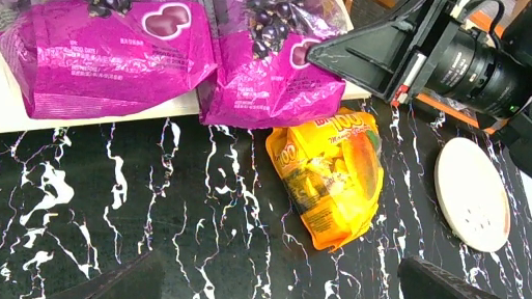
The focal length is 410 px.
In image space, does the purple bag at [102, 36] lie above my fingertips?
yes

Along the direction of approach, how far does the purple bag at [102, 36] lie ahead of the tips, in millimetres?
174 millimeters

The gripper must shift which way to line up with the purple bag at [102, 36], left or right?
left

